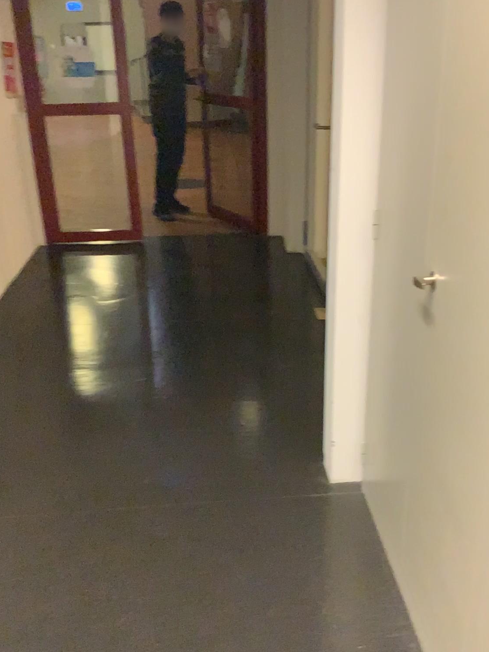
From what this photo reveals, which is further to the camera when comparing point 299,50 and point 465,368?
point 299,50

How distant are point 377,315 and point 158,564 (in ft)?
3.28

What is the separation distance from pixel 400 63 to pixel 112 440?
182 centimetres

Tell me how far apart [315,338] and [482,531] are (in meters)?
2.56

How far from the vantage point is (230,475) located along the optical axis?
2.55m

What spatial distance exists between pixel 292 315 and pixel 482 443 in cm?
290

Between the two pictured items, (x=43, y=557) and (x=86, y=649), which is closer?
(x=86, y=649)

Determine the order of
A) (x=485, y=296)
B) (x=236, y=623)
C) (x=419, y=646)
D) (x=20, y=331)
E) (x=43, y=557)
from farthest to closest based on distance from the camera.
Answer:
1. (x=20, y=331)
2. (x=43, y=557)
3. (x=236, y=623)
4. (x=419, y=646)
5. (x=485, y=296)

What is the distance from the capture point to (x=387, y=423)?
6.32ft

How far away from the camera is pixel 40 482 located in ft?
8.33

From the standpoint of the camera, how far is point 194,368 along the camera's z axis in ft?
11.5

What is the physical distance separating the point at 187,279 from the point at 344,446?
2663 mm

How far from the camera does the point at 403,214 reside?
1774 millimetres

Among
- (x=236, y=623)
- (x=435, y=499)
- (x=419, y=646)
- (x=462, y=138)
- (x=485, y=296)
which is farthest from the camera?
(x=236, y=623)

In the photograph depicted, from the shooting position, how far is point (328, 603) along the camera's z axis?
76.0 inches

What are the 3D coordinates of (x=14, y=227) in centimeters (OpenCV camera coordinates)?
(-164, -70, 501)

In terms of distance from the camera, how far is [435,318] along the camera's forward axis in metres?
1.56

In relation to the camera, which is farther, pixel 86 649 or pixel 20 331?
pixel 20 331

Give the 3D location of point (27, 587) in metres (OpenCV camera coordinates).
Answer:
(-0.64, 0.77, 2.03)

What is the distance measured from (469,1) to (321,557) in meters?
1.55

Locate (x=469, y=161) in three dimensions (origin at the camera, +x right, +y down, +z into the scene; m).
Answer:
(0.43, -0.32, 1.35)

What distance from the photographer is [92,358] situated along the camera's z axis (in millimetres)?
3640

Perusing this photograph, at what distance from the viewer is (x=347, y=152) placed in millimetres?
2099
